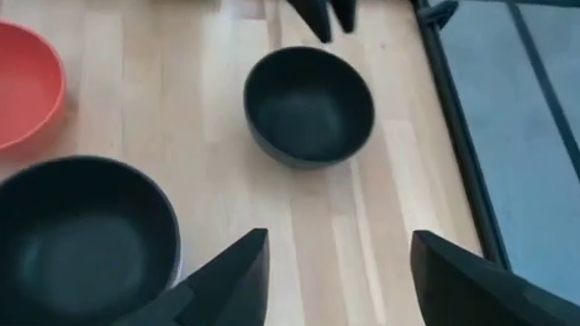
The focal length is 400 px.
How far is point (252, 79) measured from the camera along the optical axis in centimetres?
44.8

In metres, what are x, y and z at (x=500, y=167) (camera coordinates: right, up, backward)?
(0.907, -0.019, -1.695)

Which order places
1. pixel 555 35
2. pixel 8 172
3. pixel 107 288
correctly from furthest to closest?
pixel 555 35 > pixel 8 172 > pixel 107 288

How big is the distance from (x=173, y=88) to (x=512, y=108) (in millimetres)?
1804

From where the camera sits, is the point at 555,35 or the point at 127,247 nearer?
the point at 127,247

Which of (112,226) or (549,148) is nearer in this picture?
(112,226)

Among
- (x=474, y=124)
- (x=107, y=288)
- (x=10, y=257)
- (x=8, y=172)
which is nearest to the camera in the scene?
(x=10, y=257)

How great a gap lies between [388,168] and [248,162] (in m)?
0.184

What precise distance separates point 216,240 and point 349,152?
17.6 cm

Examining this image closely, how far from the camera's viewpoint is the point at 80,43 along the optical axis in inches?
19.71

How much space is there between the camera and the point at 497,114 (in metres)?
1.815

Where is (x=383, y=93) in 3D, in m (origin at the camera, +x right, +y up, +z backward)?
(0.133, 0.099, -0.573)

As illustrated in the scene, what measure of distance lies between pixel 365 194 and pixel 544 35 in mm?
2175

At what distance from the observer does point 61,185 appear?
0.332m

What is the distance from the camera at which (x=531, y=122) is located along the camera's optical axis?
183.8 centimetres

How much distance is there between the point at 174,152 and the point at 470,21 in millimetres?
2002

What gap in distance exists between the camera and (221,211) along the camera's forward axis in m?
0.453

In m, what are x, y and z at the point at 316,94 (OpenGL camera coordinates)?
(0.034, 0.086, -0.510)

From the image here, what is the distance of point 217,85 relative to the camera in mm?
519

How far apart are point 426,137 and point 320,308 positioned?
28.1 centimetres

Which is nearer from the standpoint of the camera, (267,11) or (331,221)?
(331,221)

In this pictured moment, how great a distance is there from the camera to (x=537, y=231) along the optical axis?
1.599 meters

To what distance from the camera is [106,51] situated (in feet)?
1.654
